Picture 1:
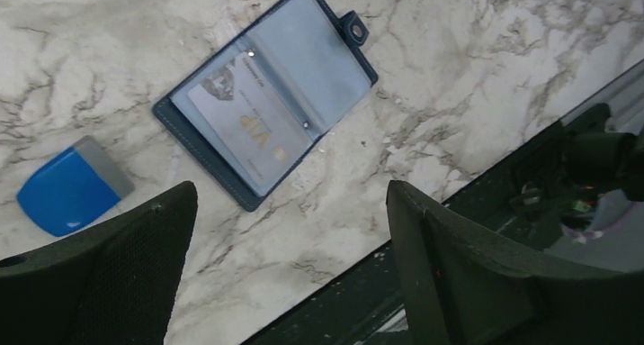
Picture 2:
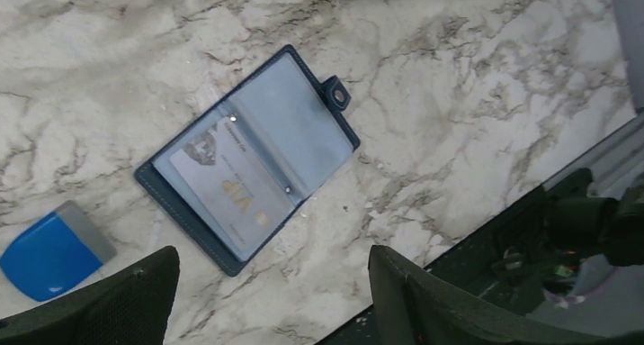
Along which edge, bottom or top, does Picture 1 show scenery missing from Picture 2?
bottom
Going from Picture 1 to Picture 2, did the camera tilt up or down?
up
